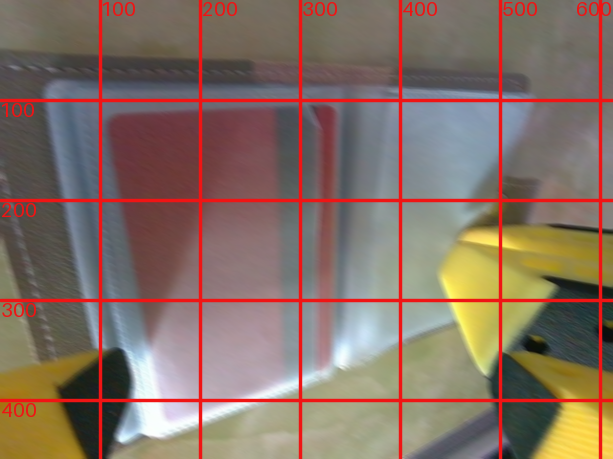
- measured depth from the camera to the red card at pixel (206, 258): 9.6 cm
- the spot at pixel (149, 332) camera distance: 9.6 cm
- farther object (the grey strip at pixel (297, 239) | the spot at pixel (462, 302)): The spot at pixel (462, 302)
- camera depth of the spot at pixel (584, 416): 6.3 cm
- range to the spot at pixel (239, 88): 9.3 cm
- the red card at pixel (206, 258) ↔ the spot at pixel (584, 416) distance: 8.3 cm
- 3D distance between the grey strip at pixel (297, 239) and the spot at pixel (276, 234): 0.7 cm
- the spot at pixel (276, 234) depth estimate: 10.3 cm
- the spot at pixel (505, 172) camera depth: 15.1 cm
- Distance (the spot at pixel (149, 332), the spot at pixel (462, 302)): 9.8 cm
